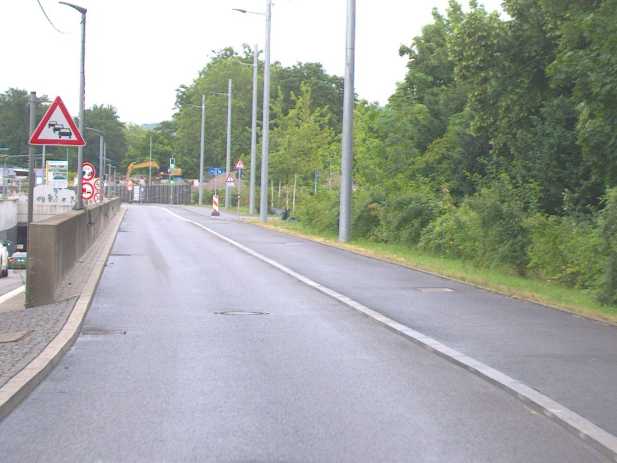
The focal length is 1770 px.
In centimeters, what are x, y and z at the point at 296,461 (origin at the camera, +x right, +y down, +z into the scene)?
(-7, 136, 1061)

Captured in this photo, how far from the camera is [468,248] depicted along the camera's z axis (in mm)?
41946

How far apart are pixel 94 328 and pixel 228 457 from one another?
9.31 meters

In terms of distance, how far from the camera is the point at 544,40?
1978 inches

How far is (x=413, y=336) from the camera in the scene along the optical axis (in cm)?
1953

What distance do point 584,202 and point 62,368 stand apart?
89.9 ft

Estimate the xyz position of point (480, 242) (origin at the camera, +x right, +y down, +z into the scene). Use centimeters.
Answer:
(387, 25, 3985)

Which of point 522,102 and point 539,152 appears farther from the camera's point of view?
point 522,102

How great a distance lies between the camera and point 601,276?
28.4 meters

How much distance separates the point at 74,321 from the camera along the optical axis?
21115 millimetres

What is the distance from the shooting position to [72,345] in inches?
693

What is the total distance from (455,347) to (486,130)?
37.7 meters

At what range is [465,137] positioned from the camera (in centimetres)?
5914

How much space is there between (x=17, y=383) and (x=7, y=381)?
27 centimetres

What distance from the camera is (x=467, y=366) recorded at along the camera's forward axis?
16151 mm

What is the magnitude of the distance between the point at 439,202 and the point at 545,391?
110 ft

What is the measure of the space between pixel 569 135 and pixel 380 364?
92.3 ft

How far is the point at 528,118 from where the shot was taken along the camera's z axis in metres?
49.5

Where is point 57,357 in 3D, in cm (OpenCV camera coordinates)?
(-233, 116, 1647)
